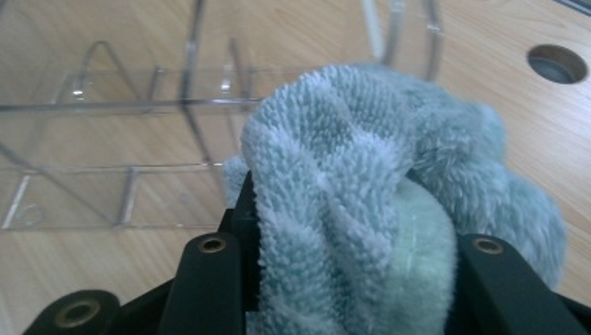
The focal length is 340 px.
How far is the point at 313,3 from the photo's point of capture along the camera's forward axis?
0.34 m

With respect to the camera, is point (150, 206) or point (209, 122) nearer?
point (150, 206)

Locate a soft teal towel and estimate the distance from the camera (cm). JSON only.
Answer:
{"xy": [358, 209], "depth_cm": 7.1}

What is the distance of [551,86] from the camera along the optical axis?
28.2cm

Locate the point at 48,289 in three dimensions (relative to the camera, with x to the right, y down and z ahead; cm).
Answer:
(-14.8, 7.3, 20.2)

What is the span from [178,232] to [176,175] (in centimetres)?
4.3

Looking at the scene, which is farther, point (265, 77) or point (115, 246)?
point (265, 77)

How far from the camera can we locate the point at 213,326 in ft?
0.17

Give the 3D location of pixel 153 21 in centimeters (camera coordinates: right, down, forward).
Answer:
(-13.9, -14.3, 32.9)

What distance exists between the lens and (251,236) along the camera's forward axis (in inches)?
3.02

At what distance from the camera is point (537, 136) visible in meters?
0.26

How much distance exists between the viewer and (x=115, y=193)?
0.768 ft

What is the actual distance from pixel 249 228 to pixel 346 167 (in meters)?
0.03

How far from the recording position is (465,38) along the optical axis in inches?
12.33

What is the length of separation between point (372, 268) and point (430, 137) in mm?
44

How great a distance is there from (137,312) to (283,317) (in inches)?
1.13

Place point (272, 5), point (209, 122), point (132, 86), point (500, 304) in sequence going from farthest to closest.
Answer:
point (272, 5) > point (132, 86) > point (209, 122) > point (500, 304)

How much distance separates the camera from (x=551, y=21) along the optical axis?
0.33 m
